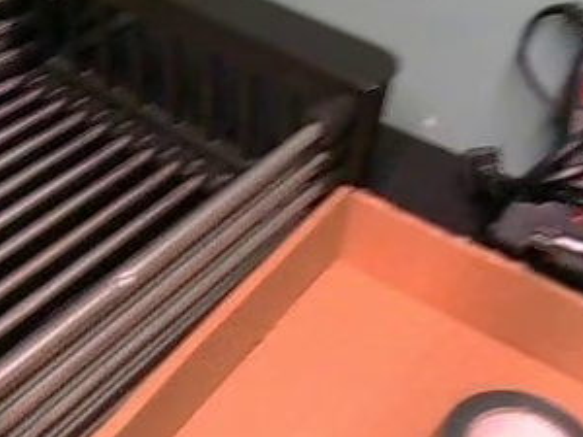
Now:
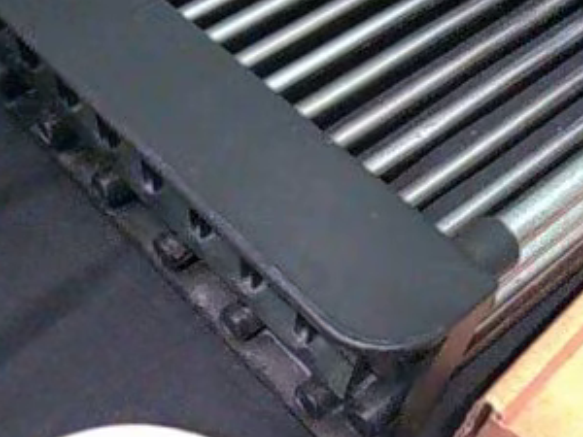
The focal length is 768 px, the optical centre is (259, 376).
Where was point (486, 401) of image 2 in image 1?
out of view
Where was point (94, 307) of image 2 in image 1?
out of view
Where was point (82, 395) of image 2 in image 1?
out of view
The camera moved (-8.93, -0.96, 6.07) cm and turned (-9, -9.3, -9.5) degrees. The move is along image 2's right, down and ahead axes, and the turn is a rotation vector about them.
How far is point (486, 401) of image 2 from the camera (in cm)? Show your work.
Match in image 1: out of view, so can't triangulate
Depth ≈ 17.8 cm
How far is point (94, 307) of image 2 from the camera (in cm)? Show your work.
Match in image 1: out of view, so can't triangulate
Depth ≈ 23.5 cm
